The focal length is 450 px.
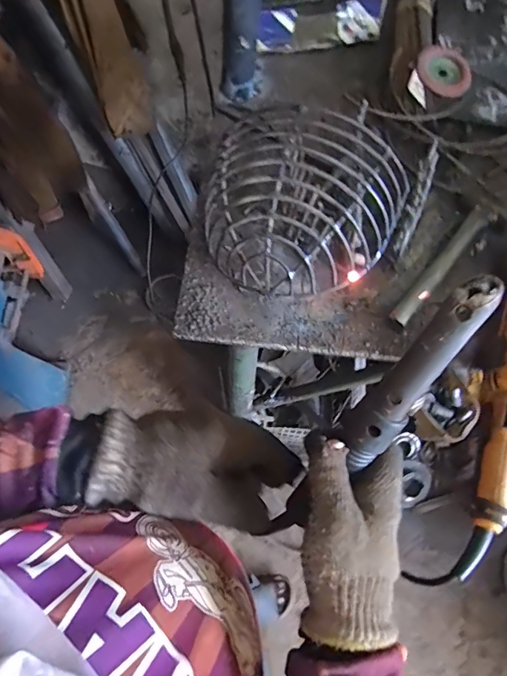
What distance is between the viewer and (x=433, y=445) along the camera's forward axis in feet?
4.228

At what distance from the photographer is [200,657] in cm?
27.4

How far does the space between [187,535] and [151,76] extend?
1241 mm

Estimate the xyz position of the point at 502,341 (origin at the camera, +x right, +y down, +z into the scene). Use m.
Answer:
(0.263, 0.004, 0.476)

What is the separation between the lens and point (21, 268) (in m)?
1.186

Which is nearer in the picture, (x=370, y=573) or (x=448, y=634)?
(x=370, y=573)

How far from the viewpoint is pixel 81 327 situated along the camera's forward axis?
148.5 centimetres

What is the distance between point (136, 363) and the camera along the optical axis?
4.777ft

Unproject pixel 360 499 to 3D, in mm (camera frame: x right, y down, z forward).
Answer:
(76, 115, 320)

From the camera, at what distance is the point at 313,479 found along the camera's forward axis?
1.042 ft

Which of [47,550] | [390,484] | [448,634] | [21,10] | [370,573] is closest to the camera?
[47,550]

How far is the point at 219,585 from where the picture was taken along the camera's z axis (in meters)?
0.332

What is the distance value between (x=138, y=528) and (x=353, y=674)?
168 mm

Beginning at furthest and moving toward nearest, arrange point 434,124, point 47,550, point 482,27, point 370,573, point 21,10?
1. point 21,10
2. point 482,27
3. point 434,124
4. point 370,573
5. point 47,550

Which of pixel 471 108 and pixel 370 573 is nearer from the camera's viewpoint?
pixel 370 573

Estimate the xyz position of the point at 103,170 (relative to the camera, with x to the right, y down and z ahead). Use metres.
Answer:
(-0.535, -0.596, 1.604)

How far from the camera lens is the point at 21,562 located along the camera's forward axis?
251mm

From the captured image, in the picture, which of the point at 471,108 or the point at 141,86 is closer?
the point at 471,108

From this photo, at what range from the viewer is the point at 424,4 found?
75.3cm

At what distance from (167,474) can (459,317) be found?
222mm

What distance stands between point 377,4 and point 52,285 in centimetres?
124.1

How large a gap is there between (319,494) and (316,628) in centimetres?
8.4

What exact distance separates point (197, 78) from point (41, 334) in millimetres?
963
